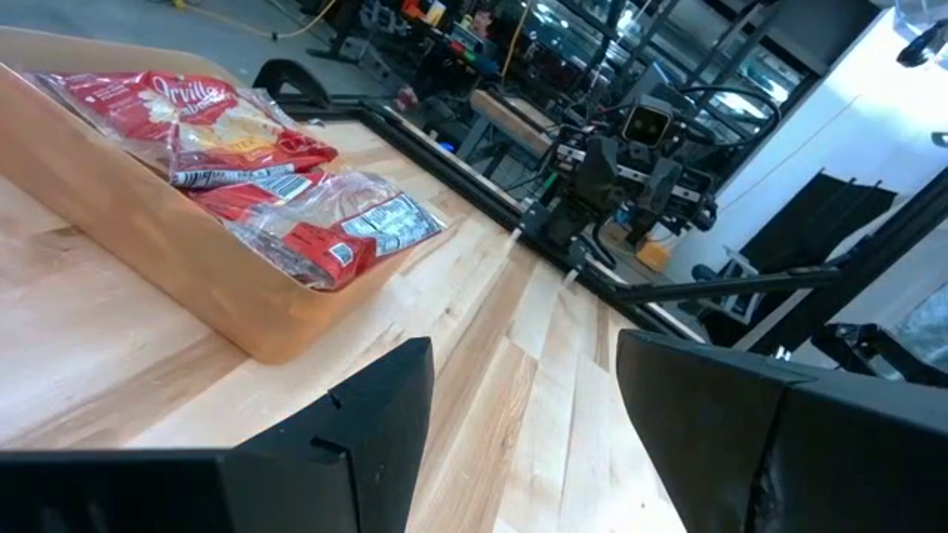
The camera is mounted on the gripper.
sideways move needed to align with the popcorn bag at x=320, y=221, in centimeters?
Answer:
11 cm to the left.
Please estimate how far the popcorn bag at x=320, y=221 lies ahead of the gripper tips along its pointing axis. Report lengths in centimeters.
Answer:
19 cm.
